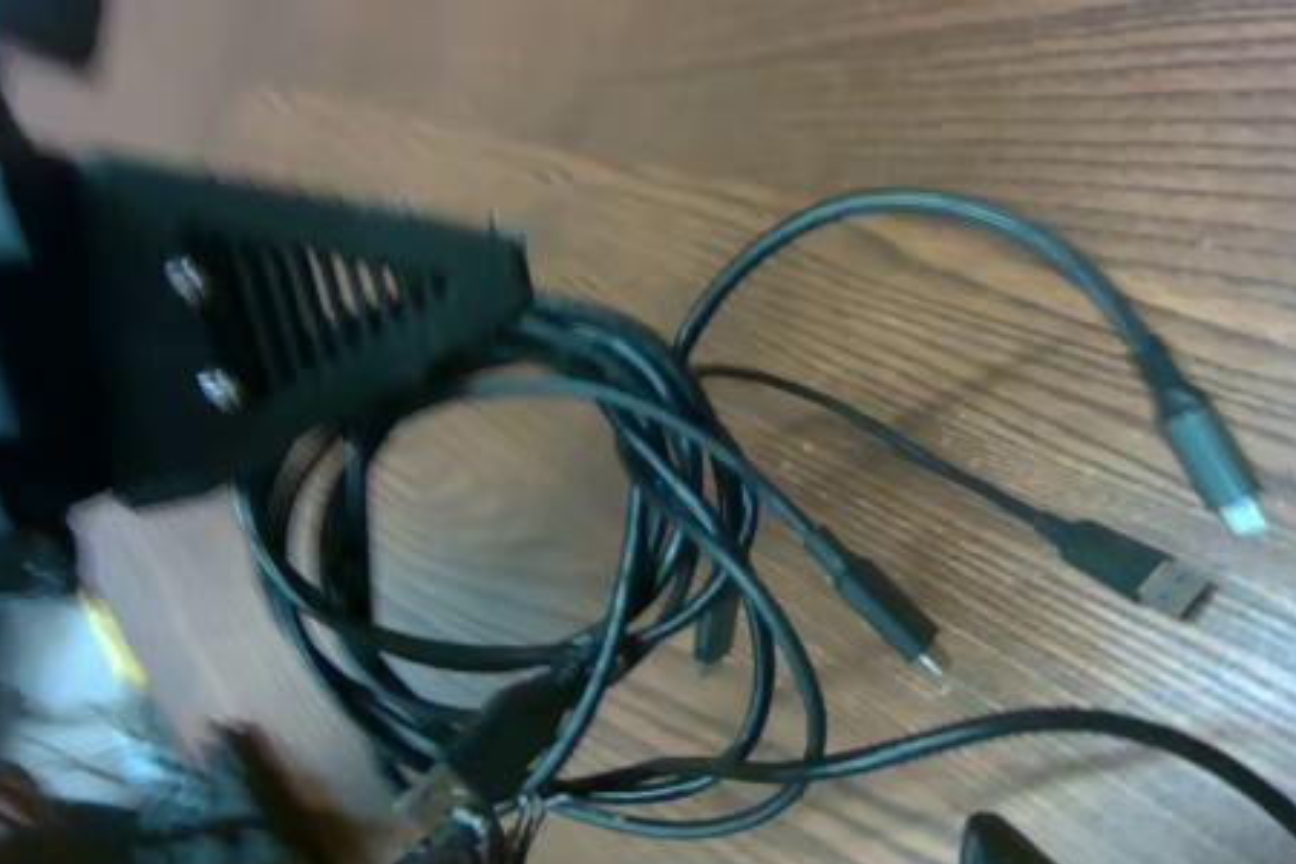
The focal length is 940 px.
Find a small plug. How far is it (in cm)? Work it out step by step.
Position in the image: (1133, 565)
Edges: (1039, 521), (1201, 602)
Apparent span = sqrt((1201 - 1039)^2 + (602 - 521)^2) = 181 px
Real span ≈ 4.9 cm
Depth = focal length * real span / apparent span = 940 * 4.9 / 181 = 25.4 cm
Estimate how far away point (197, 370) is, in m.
0.178
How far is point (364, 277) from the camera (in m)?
0.190
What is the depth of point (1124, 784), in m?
0.246
